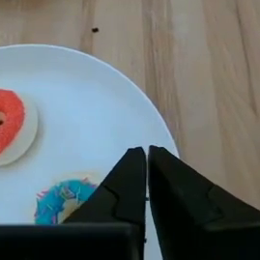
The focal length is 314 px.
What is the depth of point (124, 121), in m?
0.203
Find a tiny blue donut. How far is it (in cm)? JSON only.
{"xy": [60, 199], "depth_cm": 17.2}
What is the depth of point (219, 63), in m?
0.229
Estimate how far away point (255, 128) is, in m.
0.207
